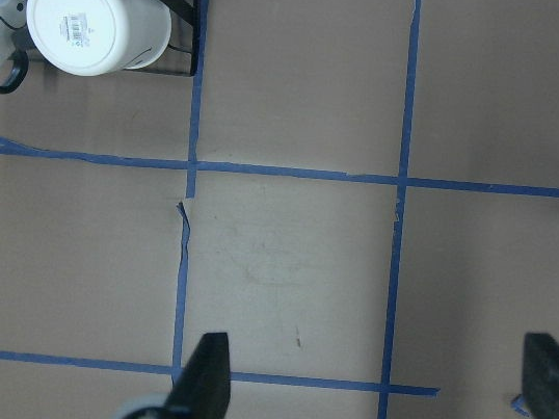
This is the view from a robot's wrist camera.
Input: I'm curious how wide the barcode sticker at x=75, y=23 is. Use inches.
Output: 1 inch or so.
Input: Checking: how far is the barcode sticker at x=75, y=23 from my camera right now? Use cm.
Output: About 39 centimeters from the camera.
